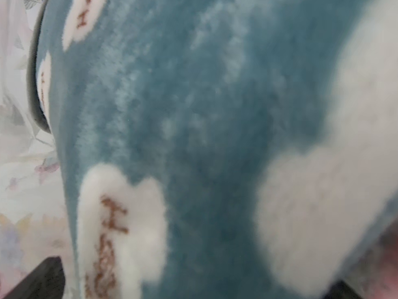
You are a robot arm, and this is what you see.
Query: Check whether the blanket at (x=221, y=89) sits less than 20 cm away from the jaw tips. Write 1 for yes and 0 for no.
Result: 1
